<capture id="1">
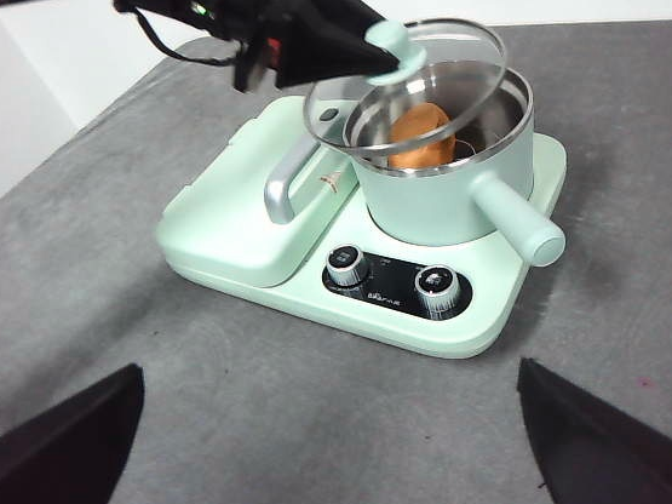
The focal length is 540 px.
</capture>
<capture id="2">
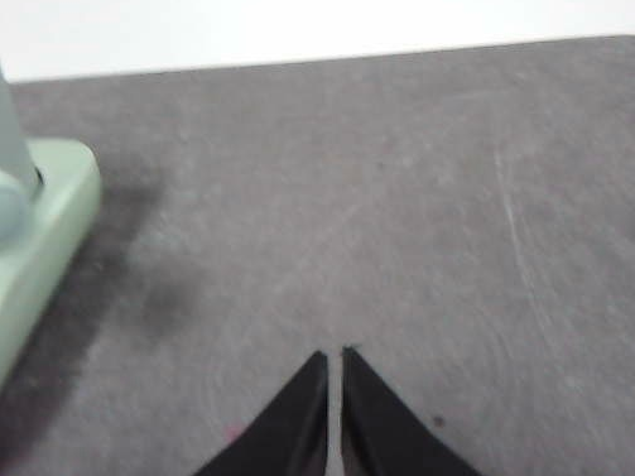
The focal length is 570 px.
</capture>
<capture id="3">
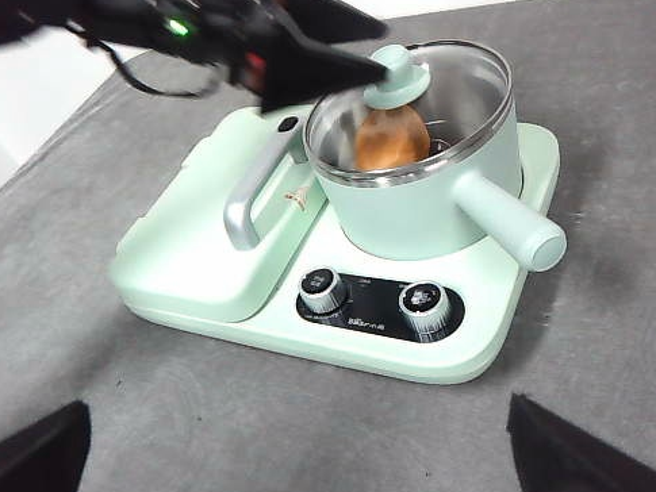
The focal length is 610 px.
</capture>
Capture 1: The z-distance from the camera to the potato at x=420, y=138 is 427 millimetres.
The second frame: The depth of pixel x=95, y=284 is 348 millimetres.
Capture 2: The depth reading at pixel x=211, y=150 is 494 millimetres.
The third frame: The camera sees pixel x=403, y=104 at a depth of 439 millimetres.
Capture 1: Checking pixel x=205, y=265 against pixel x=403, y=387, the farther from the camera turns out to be pixel x=205, y=265.
